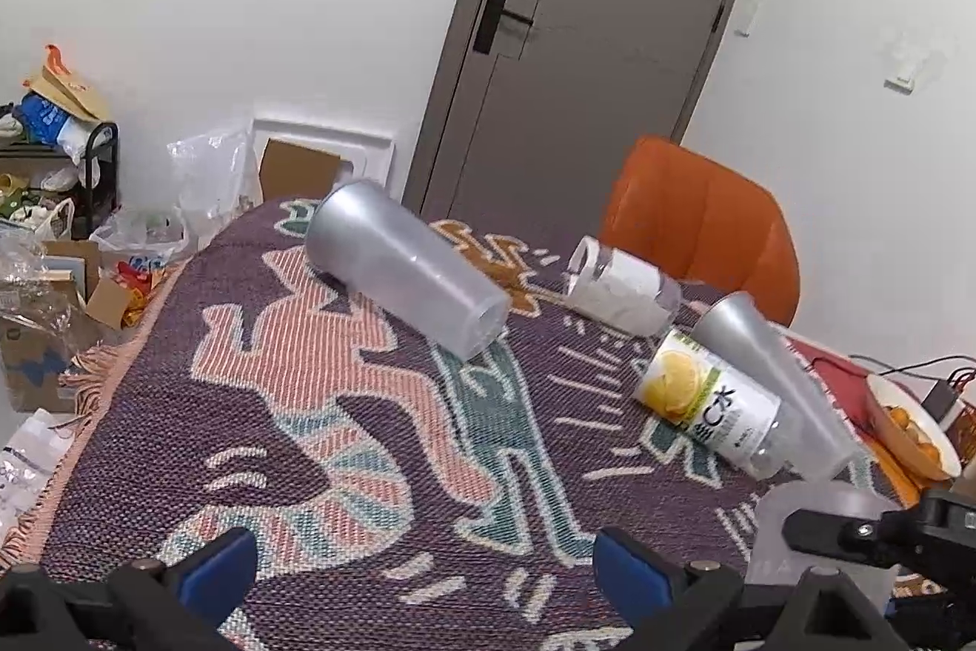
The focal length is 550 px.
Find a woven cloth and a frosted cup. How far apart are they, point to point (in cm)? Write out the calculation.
Woven cloth: at (423, 498), depth: about 28.7 cm
Frosted cup: at (361, 237), depth: about 38.5 cm
Offset in the image plane: about 17.6 cm
Depth offset = 38.5 - 28.7 = 9.8 cm
Distance = sqrt(offset in the image plane^2 + depth offset^2) = sqrt(17.6^2 + 9.8^2) = 20.1 cm
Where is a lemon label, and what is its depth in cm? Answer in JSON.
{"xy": [711, 401], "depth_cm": 36.0}
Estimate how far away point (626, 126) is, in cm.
162.7
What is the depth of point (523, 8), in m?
1.36
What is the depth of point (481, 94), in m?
1.54
